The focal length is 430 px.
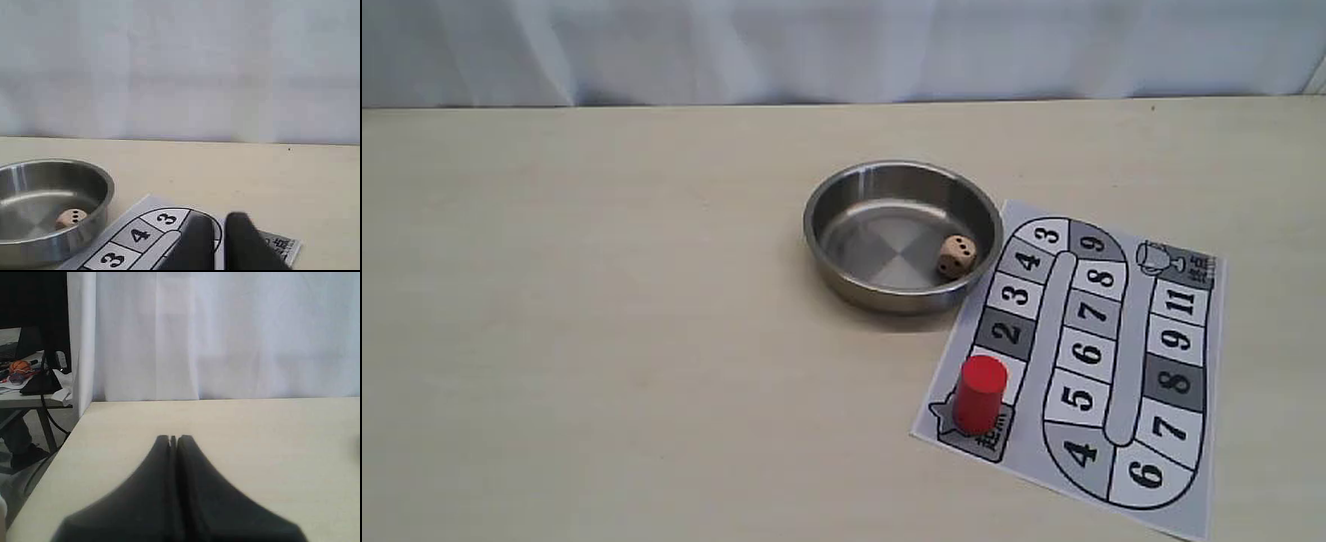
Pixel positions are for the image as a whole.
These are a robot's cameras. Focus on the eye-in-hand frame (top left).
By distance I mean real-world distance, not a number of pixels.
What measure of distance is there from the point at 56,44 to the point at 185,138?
25.2 centimetres

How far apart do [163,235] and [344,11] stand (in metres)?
0.414

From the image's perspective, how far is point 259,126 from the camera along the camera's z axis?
28.17 inches

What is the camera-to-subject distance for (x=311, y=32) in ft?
2.104

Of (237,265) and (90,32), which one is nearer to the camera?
(237,265)

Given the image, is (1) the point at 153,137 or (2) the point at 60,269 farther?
(1) the point at 153,137

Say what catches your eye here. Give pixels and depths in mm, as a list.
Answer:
- numbered board [111, 259]: 454 mm
- die [69, 217]: 471 mm

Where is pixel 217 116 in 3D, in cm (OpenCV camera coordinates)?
(6.3, -3.1, 71.3)

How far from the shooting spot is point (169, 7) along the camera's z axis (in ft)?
2.099

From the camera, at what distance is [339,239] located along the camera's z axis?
0.480 metres

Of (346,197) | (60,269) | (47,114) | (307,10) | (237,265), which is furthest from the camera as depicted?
(47,114)

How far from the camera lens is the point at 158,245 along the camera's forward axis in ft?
1.559

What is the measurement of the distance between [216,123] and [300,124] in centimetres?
14.0

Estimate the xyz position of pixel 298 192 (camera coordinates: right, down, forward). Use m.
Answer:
(0.160, 0.078, 0.575)

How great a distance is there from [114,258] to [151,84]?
1.050 ft

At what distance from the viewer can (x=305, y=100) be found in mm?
689

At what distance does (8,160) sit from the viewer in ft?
2.188

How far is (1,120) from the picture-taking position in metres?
0.743
